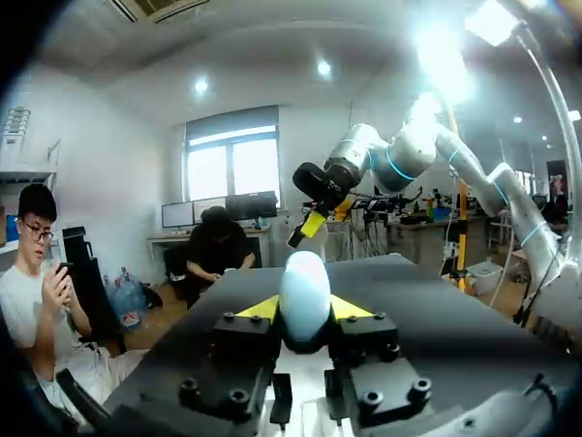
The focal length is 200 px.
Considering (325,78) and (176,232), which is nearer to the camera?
(325,78)

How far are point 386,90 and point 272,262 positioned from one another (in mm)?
3013

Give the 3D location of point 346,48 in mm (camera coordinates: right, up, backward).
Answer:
(559, 1841, -1575)

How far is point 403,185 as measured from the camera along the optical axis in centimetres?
42.3

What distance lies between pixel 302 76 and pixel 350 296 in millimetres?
2550

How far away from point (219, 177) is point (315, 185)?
2.861 metres

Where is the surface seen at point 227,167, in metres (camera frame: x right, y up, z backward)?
(-0.983, 0.782, -2.949)

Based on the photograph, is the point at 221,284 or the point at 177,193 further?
the point at 177,193

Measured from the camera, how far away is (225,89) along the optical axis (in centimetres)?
215.6

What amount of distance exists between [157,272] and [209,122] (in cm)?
239.9

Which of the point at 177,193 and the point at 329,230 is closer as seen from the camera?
the point at 329,230

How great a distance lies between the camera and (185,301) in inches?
77.15

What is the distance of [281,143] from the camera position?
282.8 cm

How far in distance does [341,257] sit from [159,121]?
3434mm

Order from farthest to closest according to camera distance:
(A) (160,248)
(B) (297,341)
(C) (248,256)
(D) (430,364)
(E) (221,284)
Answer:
(A) (160,248) → (C) (248,256) → (E) (221,284) → (D) (430,364) → (B) (297,341)

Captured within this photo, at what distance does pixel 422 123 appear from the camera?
388 mm

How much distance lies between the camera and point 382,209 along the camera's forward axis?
1.796 meters

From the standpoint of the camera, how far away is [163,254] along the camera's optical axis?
2.529 metres

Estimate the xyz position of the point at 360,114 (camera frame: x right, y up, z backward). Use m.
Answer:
(1.032, 1.577, -2.671)

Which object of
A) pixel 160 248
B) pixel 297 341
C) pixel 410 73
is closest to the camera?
pixel 297 341

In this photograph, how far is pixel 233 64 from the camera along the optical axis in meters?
1.721

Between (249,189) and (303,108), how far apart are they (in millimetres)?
1480

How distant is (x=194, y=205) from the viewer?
2.517 m
